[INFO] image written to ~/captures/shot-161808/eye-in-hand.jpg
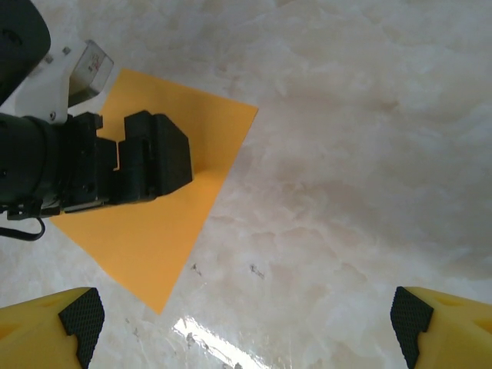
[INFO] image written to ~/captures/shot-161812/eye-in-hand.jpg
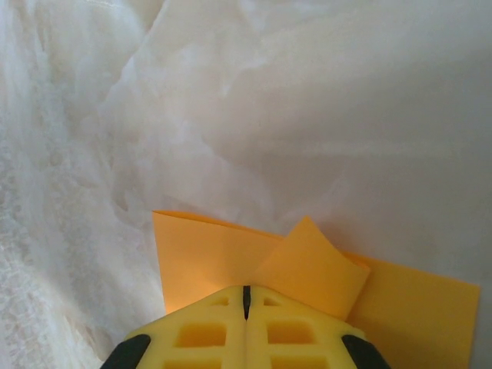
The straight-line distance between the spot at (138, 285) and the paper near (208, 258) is 6.0 cm.
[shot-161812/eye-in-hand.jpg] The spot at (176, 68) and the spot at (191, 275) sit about 7.1 cm from each other.
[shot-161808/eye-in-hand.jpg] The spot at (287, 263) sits 22.0 cm from the camera.
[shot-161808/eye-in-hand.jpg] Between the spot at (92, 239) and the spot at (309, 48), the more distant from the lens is the spot at (92, 239).
